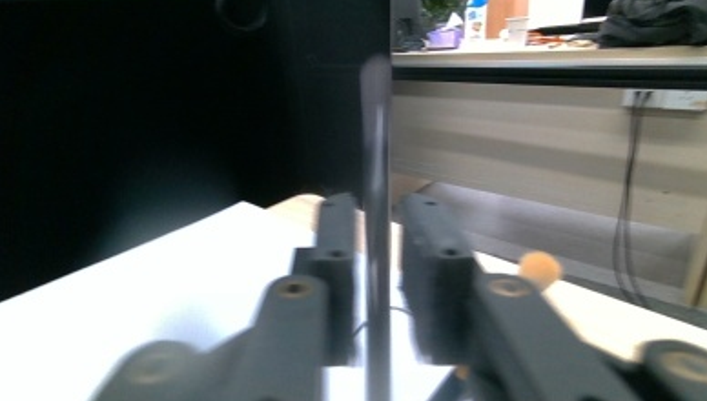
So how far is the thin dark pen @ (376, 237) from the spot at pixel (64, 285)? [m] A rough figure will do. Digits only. 0.41
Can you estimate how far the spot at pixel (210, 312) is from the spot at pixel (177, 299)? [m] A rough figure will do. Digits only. 0.04
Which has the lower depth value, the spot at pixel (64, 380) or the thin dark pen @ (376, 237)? thin dark pen @ (376, 237)
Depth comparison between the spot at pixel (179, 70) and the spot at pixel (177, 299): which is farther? spot at pixel (179, 70)
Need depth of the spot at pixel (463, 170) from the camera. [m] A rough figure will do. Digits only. 1.51
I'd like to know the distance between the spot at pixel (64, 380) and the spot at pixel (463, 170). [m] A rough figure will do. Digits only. 1.41
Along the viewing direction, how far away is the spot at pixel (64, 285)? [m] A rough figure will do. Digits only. 0.37
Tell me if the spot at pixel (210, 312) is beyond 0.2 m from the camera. Yep.
